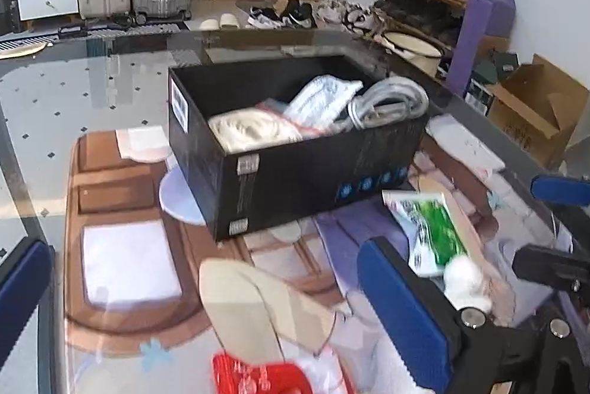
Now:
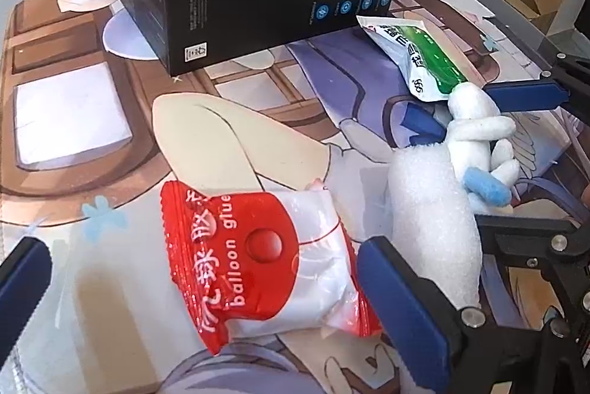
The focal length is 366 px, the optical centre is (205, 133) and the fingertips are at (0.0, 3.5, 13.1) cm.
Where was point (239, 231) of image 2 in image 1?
[272, 390]
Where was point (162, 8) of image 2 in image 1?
[216, 194]
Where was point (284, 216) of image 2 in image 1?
[303, 378]
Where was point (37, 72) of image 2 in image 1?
[101, 217]
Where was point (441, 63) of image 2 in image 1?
[442, 237]
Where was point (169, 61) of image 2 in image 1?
[216, 231]
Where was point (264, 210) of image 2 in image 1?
[289, 374]
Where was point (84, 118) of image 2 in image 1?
[142, 271]
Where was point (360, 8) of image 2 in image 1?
[379, 183]
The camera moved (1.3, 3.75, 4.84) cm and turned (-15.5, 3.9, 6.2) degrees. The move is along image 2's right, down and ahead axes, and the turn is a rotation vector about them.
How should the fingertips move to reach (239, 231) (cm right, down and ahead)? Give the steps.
Match in image 1: (272, 390)
Lens distortion: too large to triangulate
Estimated depth ~ 10.9 cm
Right of the camera = (x - centre x) * depth / focal length = (239 - 205) * 10.9 / 366 = 1.0 cm
Down from the camera = (y - centre y) * depth / focal length = (231 - 133) * 10.9 / 366 = 2.9 cm
From the fingertips = (right, down, depth) - fingertips = (1.0, 2.9, 10.9) - (0.0, 3.5, 13.1) = (1.0, -0.6, -2.2) cm
Would the fingertips close on that exact spot? maybe
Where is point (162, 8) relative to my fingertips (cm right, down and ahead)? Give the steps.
Match in image 1: (216, 194)
Lens distortion: too large to triangulate
Estimated depth ~ 16.4 cm
Right of the camera ~ -2.0 cm
Down from the camera ~ -5.9 cm
From the fingertips = (right, down, depth) - fingertips = (-2.0, -5.9, 16.4) - (0.0, 3.5, 13.1) = (-2.0, -9.4, 3.3) cm
Would the fingertips close on that exact spot? no
